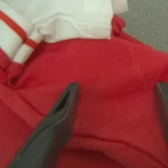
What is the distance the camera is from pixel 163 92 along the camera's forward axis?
0.090m

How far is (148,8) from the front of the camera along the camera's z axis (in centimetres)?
22.7

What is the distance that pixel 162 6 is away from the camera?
0.738ft

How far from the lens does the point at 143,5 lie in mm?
233
